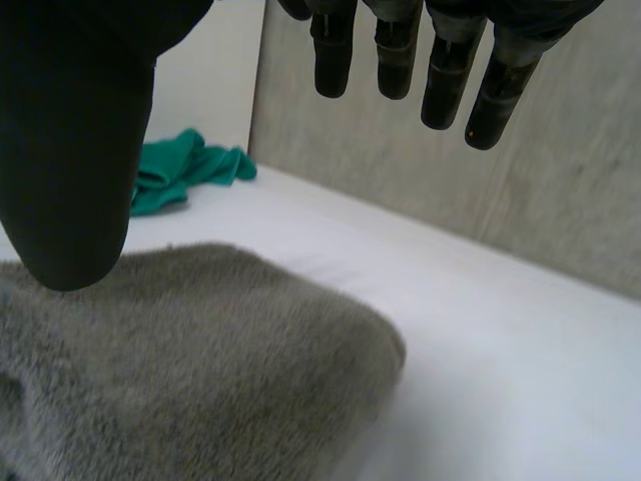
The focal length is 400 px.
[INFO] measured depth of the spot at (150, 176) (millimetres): 514
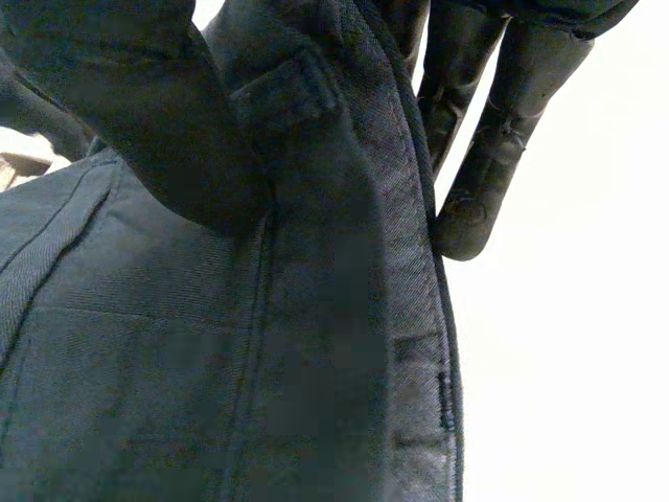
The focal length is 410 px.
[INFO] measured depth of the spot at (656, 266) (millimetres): 479
